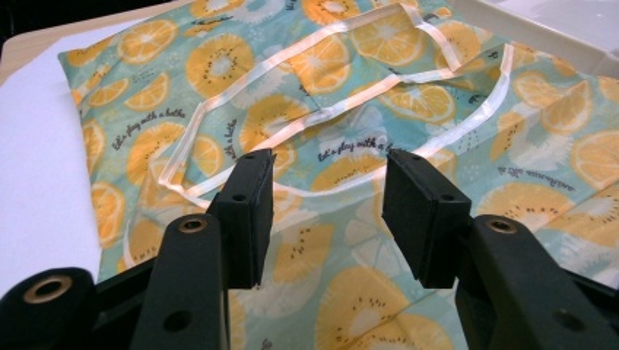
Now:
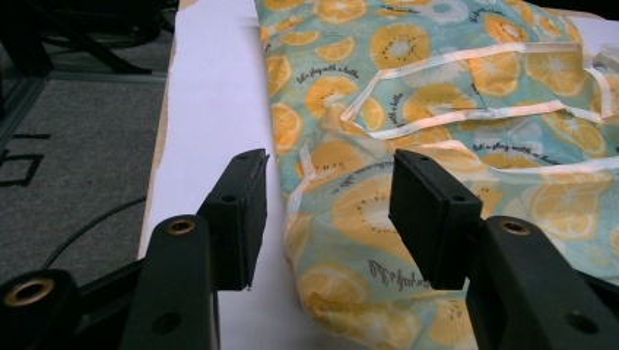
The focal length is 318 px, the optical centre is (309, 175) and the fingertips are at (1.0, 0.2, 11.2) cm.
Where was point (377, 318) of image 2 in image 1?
out of view
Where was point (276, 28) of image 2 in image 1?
[87, 86]
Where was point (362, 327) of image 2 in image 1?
out of view
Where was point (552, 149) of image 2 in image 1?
[395, 131]
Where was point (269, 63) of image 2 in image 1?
[85, 134]
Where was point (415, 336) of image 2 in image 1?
out of view
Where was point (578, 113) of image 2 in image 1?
[423, 77]
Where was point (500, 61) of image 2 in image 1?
[322, 51]
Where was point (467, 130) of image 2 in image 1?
[311, 137]
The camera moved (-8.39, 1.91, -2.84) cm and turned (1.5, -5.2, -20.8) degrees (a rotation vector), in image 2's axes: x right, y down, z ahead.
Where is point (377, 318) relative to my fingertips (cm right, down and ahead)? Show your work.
Match in image 1: out of view, so can't triangulate
Depth ≈ 12.8 cm
Right of the camera = (x − centre x) × depth ÷ focal length = (377 − 309) × 12.8 ÷ 318 = 2.7 cm
Down from the camera = (y − centre y) × depth ÷ focal length = (318 − 175) × 12.8 ÷ 318 = 5.8 cm
From the fingertips = (right, down, depth) − fingertips = (2.7, 5.8, 12.8) − (1.0, 0.2, 11.2) = (1.7, 5.6, 1.6) cm
Between the fingers? no
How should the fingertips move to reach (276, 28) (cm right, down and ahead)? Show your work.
Match in image 1: (87, 86)
Lens distortion: small
Without the rotation = (87, 86) rotated by (-1.5, 5.2, 20.8) degrees = (170, 36)
Parallax in x = 170 − 276 = -106 px
Pixels from centre = 170 − 309 = -139 px
Depth = (focal length × move right − pixels from centre × move ahead) ÷ parallax = (318 × (-8.39) − (-139) × (-2.84)) ÷ (-106) = (-2668.02 − 394.76) ÷ (-106) = -3062.78 ÷ (-106) = 28.9 cm
Right of the camera = (x − centre x) × depth ÷ focal length = (276 − 309) × 28.9 ÷ 318 = -3.0 cm
Down from the camera = (y − centre y) × depth ÷ focal length = (28 − 175) × 28.9 ÷ 318 = -13.4 cm
From the fingertips = (right, down, depth) − fingertips = (-3.0, -13.4, 28.9) − (1.0, 0.2, 11.2) = (-4.0, -13.6, 17.7) cm
Between the fingers? no
